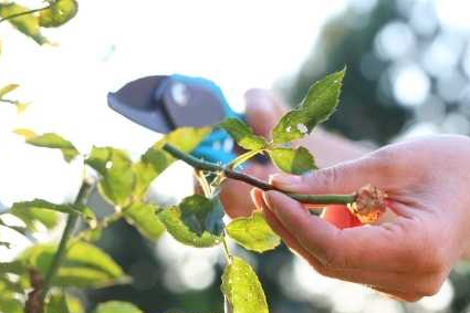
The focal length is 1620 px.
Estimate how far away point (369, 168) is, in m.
0.87
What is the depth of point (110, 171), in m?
0.91
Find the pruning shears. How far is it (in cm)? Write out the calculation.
Pixel: (178, 110)
Endpoints: (111, 92), (233, 141)
Apparent span = √((233 - 111)² + (141 - 92)²) = 131 px
Actual span ≈ 8.7 cm
Depth = focal length × actual span / apparent span = 1620 × 8.7 / 131 = 107.6 cm
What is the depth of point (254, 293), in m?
0.82
